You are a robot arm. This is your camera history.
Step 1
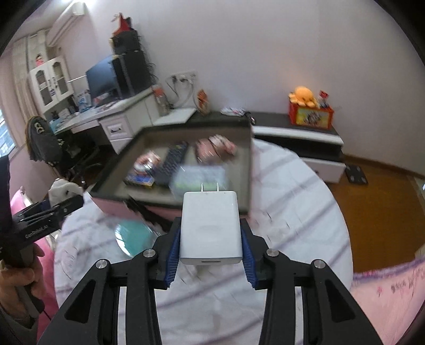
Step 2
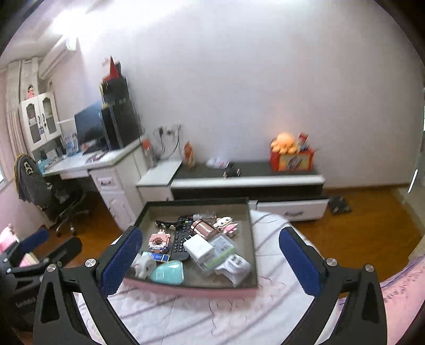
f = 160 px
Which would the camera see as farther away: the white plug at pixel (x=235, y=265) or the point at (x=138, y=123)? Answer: The point at (x=138, y=123).
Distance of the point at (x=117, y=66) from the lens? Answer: 94.9 cm.
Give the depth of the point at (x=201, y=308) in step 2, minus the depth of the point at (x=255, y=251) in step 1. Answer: 15.3 cm.
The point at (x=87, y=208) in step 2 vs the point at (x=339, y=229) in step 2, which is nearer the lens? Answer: The point at (x=339, y=229) in step 2.
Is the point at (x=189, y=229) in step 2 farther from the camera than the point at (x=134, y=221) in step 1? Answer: Yes.
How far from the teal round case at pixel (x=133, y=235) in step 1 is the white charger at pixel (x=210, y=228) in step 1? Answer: 15.3 cm.
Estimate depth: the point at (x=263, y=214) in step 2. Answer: 42.6 cm.
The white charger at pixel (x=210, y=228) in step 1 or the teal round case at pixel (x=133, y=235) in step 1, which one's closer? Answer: The white charger.
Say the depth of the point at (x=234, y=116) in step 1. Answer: 119.6 cm.
